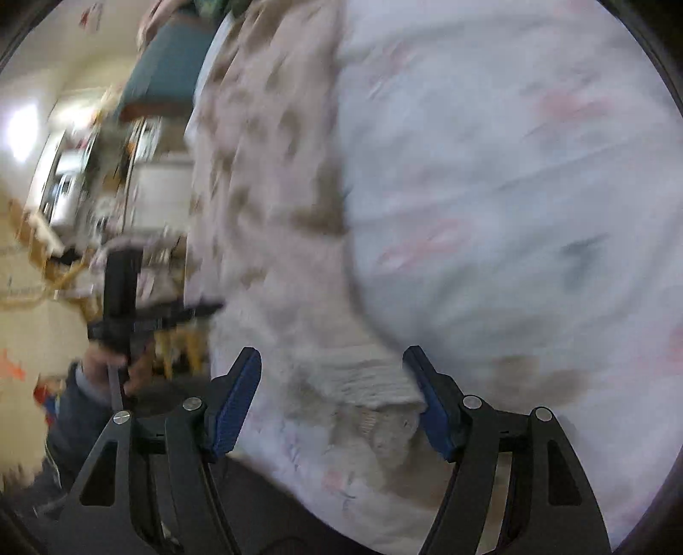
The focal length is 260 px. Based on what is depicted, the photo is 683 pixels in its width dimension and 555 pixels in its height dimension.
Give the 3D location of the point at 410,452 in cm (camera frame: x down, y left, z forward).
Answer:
(8.6, -4.1, 11.1)

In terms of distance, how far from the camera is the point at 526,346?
0.08m

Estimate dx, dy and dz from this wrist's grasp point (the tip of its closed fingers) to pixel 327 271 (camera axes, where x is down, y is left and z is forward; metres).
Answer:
(-0.045, 0.004, 0.030)

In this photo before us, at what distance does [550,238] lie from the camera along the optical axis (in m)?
0.07

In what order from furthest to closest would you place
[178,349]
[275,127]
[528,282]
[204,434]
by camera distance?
[178,349] → [275,127] → [528,282] → [204,434]

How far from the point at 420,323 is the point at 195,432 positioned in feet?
0.35

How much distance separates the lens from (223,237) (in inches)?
9.69

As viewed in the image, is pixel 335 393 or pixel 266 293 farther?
pixel 266 293

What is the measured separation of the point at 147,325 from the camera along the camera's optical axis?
222 mm

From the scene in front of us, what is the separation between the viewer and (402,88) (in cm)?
11.4

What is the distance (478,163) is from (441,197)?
2.5 centimetres

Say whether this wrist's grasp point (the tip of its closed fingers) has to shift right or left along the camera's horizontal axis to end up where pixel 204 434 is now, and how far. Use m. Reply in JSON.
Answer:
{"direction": "left", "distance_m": 0.039}

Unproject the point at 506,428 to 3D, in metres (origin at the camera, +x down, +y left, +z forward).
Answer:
(0.045, -0.055, 0.060)

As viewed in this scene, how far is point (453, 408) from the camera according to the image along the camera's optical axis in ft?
0.23

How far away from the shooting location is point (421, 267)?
12.2 centimetres

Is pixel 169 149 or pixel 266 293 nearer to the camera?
pixel 266 293

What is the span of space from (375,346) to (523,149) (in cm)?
11.7

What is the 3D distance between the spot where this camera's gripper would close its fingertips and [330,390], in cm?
2.9

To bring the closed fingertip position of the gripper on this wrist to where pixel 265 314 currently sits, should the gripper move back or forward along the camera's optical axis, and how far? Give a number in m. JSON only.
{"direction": "forward", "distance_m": 0.065}

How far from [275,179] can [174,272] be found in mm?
1522

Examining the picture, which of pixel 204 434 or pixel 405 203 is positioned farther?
pixel 405 203

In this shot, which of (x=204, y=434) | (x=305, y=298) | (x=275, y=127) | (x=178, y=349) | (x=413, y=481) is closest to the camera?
(x=204, y=434)

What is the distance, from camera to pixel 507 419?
0.209 feet

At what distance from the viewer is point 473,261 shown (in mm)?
102

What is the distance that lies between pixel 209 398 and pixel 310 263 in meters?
0.11

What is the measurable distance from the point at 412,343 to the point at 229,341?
18.3cm

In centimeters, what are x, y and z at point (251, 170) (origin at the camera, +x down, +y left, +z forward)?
(-10.7, 7.5, 22.1)
